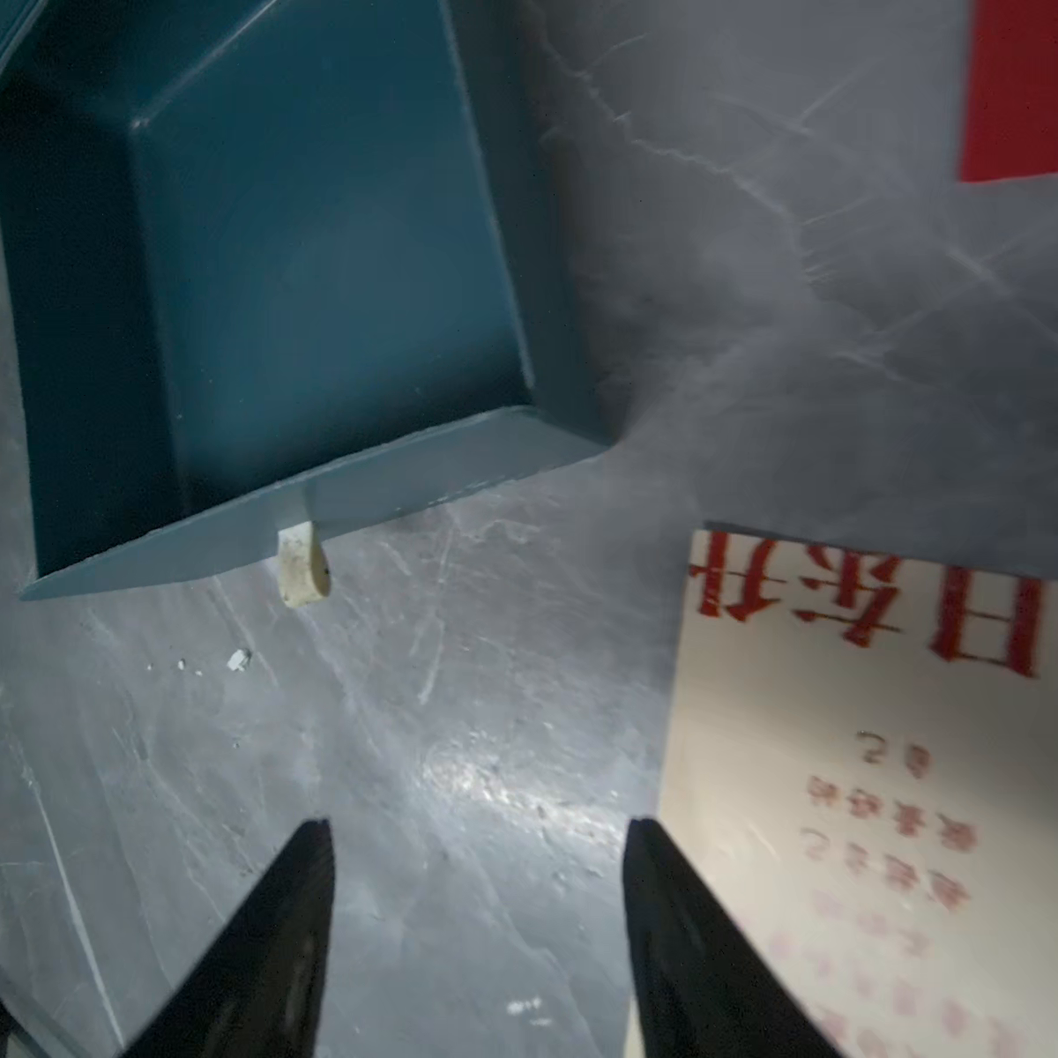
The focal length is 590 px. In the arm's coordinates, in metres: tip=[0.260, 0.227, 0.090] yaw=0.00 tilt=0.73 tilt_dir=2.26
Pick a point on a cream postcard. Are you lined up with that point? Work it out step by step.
Cream postcard: pixel (944, 780)
Where the gripper would land if it went straight down: (595, 737)
Offset right in the picture: about 0.076 m
Offset up in the picture: about 0.001 m
Picture right, in the arm's axes = (cos(yaw), sin(yaw)) = (cos(0.00), sin(0.00)) = (1.000, 0.000)
Picture up, in the arm's axes = (-sin(yaw), cos(yaw)) = (0.000, 1.000)
Move = offset right * picture right + offset up * picture up = 0.076 * (1.000, 0.000) + 0.001 * (0.000, 1.000) = (0.076, 0.001) m
Target = tip + move = (0.260, 0.227) + (0.076, 0.001) = (0.336, 0.228) m
Length of the move = sqrt(0.076^2 + 0.001^2) = 0.076 m
Lined up (within 0.02 m)? 0.076 >= 0.02, so no
